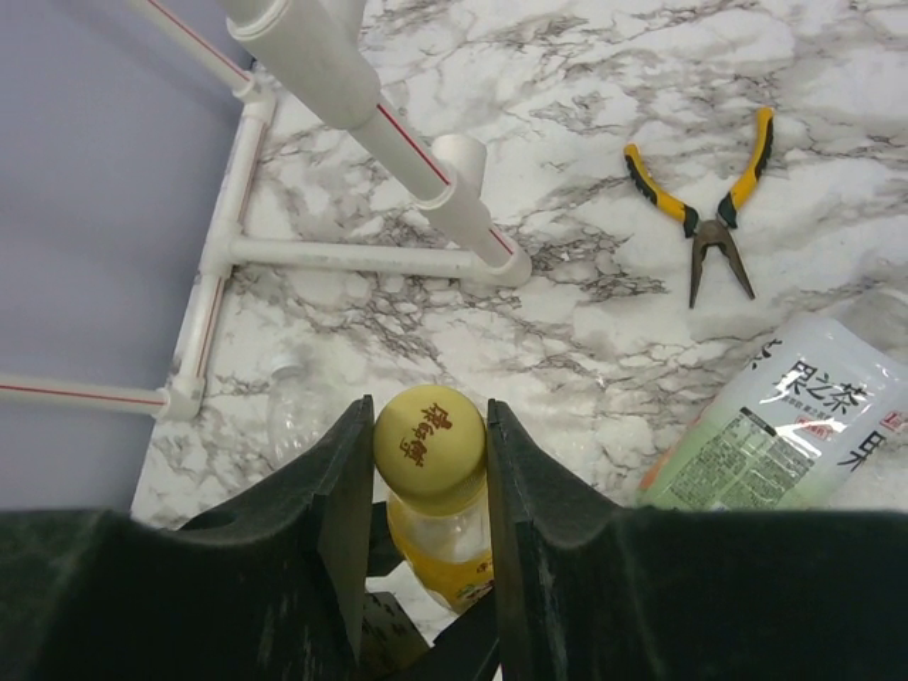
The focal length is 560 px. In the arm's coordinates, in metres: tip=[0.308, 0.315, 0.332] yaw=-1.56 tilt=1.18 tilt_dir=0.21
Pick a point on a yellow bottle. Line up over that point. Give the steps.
Yellow bottle: at (430, 429)
Where the gripper would land: (436, 417)
Gap right in the picture: about 0.004 m
Gap up in the picture: about -0.005 m
Picture right, in the arm's axes = (cos(yaw), sin(yaw)) = (cos(-1.56), sin(-1.56)) = (0.011, -1.000)
Picture up, in the arm's axes = (-sin(yaw), cos(yaw)) = (1.000, 0.011)
Move = gap right * picture right + gap up * picture up = 0.004 * (0.011, -1.000) + (-0.005) * (1.000, 0.011) = (-0.005, -0.004) m
Goal = tip + move = (0.308, 0.315) + (-0.005, -0.004) = (0.303, 0.311) m
Distance to move = sqrt((-0.005)^2 + (-0.004)^2) = 0.006 m
Lined up to begin with (within 0.02 m)? 0.006 < 0.02, so yes
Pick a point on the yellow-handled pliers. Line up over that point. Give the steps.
Yellow-handled pliers: at (711, 233)
Where the gripper would land: (436, 417)
Gap right in the picture: about 0.075 m
Gap up in the picture: about 0.171 m
Picture right, in the arm's axes = (cos(yaw), sin(yaw)) = (cos(-1.56), sin(-1.56)) = (0.011, -1.000)
Picture up, in the arm's axes = (-sin(yaw), cos(yaw)) = (1.000, 0.011)
Move = gap right * picture right + gap up * picture up = 0.075 * (0.011, -1.000) + 0.171 * (1.000, 0.011) = (0.172, -0.073) m
Goal = tip + move = (0.308, 0.315) + (0.172, -0.073) = (0.480, 0.242) m
Distance to move = sqrt(0.172^2 + (-0.073)^2) = 0.187 m
Lined up to begin with (within 0.02 m)? 0.187 >= 0.02, so no
